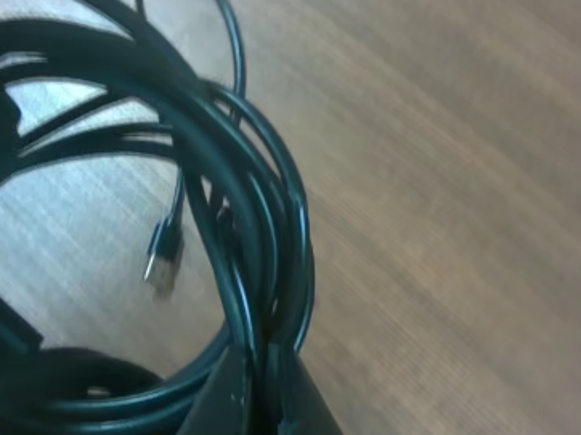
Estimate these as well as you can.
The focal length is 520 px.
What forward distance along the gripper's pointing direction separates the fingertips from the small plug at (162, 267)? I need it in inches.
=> 5.8 in.
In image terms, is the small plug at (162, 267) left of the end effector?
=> Yes.
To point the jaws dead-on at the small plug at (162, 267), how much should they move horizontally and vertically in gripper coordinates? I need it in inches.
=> Left 2.0 in; down 3.1 in.
